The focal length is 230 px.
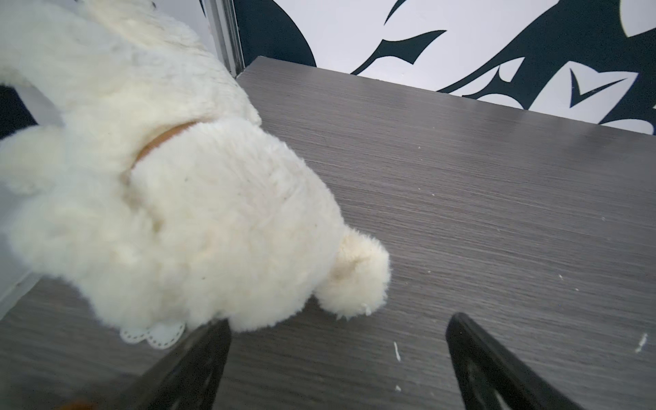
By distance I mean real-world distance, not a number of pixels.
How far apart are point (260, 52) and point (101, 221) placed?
419 millimetres

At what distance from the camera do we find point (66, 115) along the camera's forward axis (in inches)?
3.46

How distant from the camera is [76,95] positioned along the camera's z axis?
0.296 ft

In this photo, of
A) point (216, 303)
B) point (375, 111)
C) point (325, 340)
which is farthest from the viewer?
point (375, 111)

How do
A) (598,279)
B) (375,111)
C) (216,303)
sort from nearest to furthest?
1. (216,303)
2. (598,279)
3. (375,111)

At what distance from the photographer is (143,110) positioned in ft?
0.335

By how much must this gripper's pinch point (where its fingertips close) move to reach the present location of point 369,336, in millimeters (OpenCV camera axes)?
(24, 33, 53)

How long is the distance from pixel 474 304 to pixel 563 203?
7.13 inches

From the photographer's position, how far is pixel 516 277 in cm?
18.6

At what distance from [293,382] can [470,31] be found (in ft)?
1.507

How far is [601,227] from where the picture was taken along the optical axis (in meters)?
0.233

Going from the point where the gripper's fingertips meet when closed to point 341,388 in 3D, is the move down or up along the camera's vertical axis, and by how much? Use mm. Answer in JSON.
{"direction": "down", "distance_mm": 51}

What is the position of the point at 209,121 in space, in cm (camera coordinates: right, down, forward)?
(-6.6, -3.8, 12.2)

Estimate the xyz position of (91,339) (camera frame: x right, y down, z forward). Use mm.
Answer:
(-139, 76, 131)

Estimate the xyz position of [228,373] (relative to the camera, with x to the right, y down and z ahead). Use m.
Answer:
(-0.059, 0.093, 0.129)

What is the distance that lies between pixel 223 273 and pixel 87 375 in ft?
0.368

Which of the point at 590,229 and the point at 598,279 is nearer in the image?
the point at 598,279

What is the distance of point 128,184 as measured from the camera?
0.090 metres

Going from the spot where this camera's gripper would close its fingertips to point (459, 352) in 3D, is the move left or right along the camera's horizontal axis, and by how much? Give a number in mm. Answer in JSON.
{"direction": "right", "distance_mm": 48}

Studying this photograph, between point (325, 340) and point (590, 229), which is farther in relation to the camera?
point (590, 229)

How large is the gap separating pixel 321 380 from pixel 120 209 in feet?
0.418

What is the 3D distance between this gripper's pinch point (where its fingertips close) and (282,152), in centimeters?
7.6

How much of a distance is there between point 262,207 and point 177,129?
0.182 ft

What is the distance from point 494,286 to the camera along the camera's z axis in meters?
0.179

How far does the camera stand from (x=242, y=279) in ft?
0.300

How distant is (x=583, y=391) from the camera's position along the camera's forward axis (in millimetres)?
142

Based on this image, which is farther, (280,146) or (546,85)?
(546,85)
